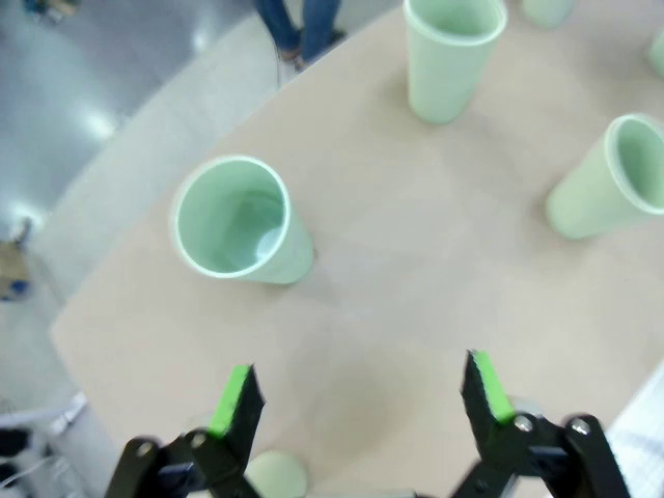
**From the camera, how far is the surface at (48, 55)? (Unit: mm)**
1829 mm

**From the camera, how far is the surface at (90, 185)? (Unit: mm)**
1543 mm

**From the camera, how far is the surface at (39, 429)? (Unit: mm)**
1370 mm

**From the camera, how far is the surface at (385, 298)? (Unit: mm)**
394 mm

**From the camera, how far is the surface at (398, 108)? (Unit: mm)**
427 mm

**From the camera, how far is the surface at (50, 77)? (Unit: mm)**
1770 mm

